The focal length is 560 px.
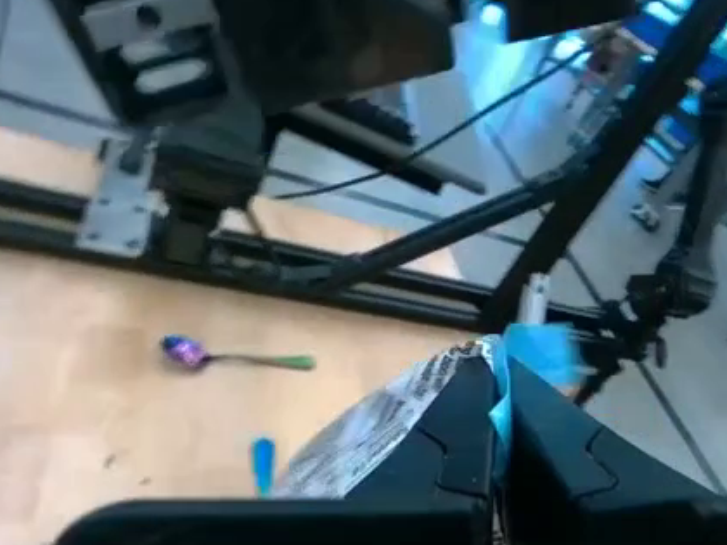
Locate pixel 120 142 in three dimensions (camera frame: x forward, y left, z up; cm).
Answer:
(64.0, 25.9, 14.0)

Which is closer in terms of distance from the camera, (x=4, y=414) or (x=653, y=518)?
(x=653, y=518)

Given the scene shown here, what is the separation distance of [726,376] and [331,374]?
2939 mm

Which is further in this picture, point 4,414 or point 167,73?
point 4,414

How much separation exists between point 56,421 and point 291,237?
322mm

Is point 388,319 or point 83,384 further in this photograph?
point 388,319

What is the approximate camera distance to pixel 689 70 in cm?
47.7

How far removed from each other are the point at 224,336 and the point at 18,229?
0.619 ft

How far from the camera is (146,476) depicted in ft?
1.303

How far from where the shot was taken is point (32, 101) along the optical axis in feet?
6.778

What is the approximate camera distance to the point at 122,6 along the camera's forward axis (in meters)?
0.150

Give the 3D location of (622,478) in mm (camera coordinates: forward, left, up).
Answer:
(58, -28, -23)

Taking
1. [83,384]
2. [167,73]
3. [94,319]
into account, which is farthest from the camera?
[94,319]

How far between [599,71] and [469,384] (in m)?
5.328

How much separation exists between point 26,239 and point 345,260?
10.78 inches

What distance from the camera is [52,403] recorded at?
1.355 ft

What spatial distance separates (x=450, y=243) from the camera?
56.9cm

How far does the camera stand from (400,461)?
66 millimetres

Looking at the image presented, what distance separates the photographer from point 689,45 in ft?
1.528

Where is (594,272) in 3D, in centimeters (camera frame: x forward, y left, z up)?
(294.8, -127.0, 0.0)

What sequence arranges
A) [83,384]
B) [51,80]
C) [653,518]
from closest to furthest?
1. [653,518]
2. [83,384]
3. [51,80]

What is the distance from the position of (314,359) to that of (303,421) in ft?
0.239

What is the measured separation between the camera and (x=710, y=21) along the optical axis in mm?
453
